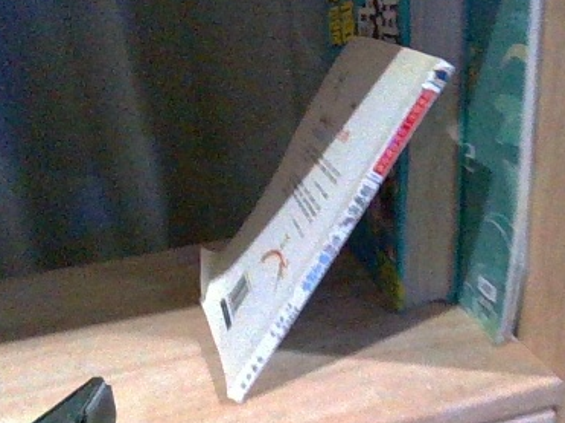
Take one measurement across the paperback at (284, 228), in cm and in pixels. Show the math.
True size ≈ 20.4 cm
Endpoints: (213, 338), (403, 47)
Apparent size = √((403 − 213)² + (338 − 47)²) = 348 px
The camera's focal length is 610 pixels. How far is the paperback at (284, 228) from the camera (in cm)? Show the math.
Distance = focal length × true size / apparent size = 610 × 20.4 / 348 = 35.8 cm
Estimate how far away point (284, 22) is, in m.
0.544
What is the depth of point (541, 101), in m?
0.297
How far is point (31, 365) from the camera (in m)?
0.399
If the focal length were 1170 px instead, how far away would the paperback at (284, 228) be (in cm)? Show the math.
Distance = focal length × true size / apparent size = 1170 × 20.4 / 348 = 68.6 cm
